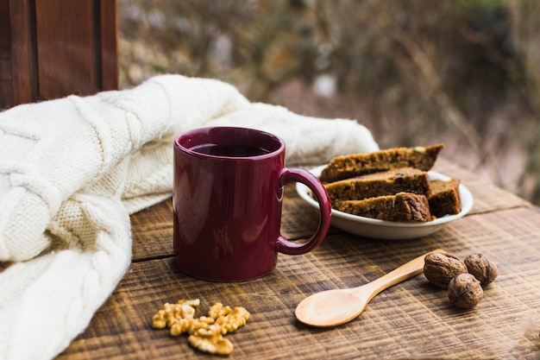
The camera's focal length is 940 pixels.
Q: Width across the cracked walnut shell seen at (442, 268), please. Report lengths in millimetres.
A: Approx. 33 millimetres.
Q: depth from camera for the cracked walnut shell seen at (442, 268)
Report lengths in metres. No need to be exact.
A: Approx. 0.73 metres.
